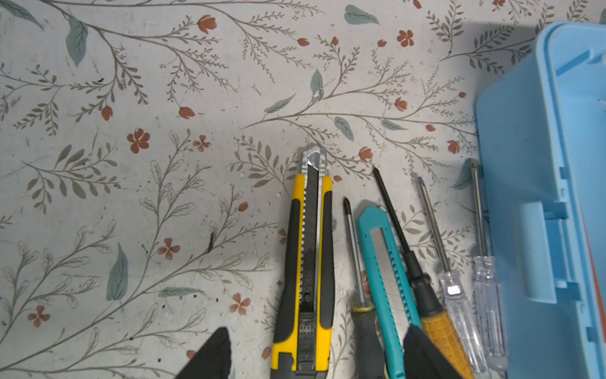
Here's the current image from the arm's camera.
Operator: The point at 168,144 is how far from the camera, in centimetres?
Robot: 20.5 centimetres
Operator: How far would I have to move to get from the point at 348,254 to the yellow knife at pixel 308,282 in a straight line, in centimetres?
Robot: 3.9 centimetres
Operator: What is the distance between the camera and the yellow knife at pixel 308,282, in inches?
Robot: 7.0 inches
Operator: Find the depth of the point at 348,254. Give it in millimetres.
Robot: 200 millimetres
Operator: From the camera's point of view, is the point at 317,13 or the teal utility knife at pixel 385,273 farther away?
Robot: the point at 317,13
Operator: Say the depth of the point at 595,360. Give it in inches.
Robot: 5.0 inches
